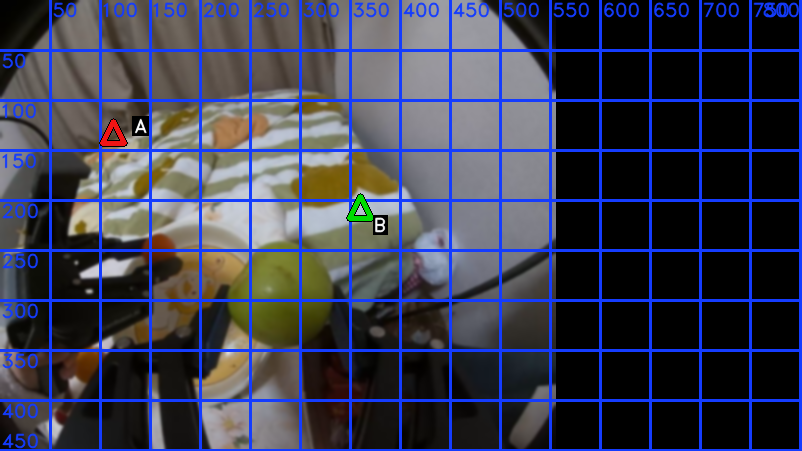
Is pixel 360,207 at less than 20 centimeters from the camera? No.
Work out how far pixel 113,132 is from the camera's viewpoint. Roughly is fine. ~91 centimeters.
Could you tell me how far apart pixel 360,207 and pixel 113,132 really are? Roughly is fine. ~144 centimeters.
